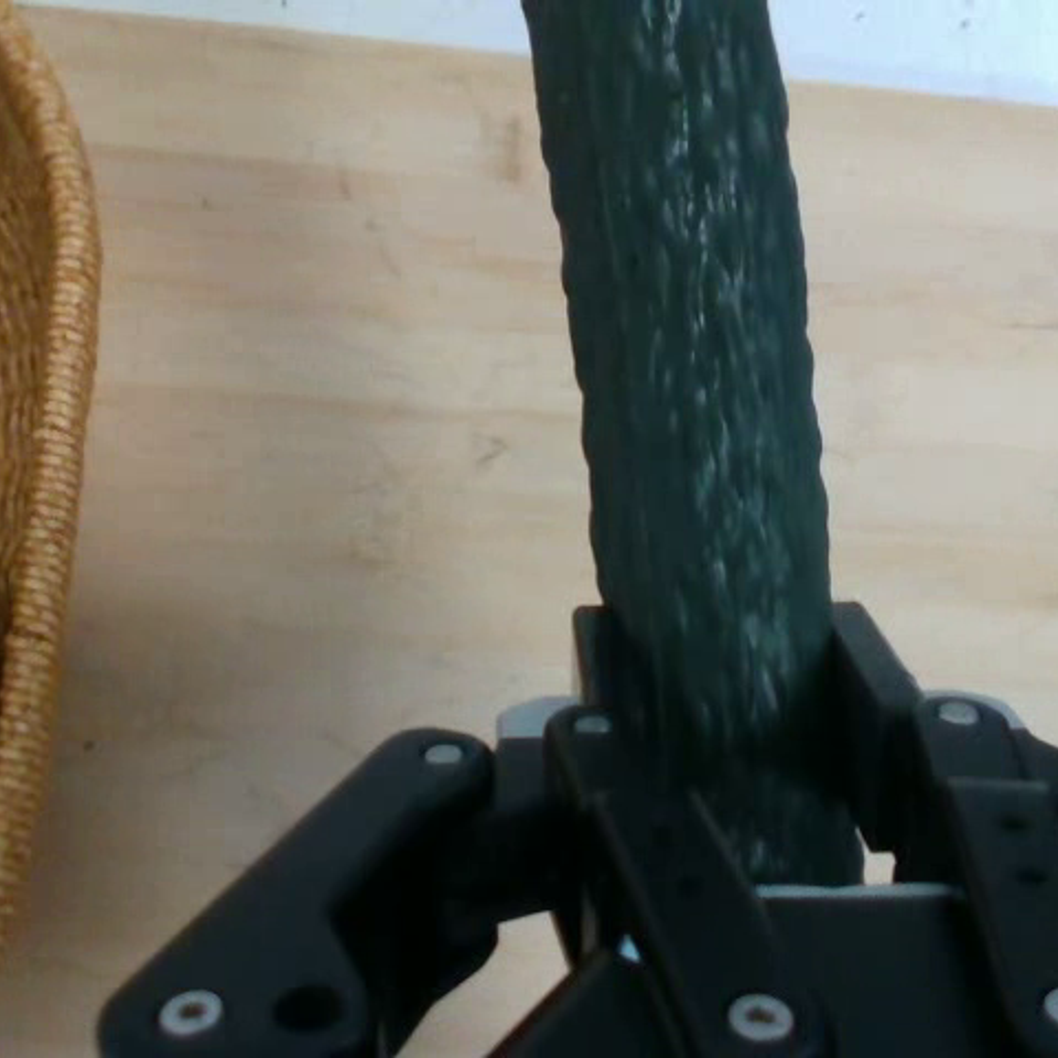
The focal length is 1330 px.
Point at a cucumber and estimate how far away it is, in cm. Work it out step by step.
Pixel: (662, 93)
Endpoints: (587, 454), (817, 425)
Apparent span = sqrt((817 - 587)**2 + (454 - 425)**2) = 232 px
Real span ~ 3.1 cm
Distance from the camera = focal length * real span / apparent span = 1330 * 3.1 / 232 = 17.8 cm
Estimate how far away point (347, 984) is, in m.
0.11
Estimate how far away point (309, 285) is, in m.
0.39
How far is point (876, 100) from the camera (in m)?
0.42
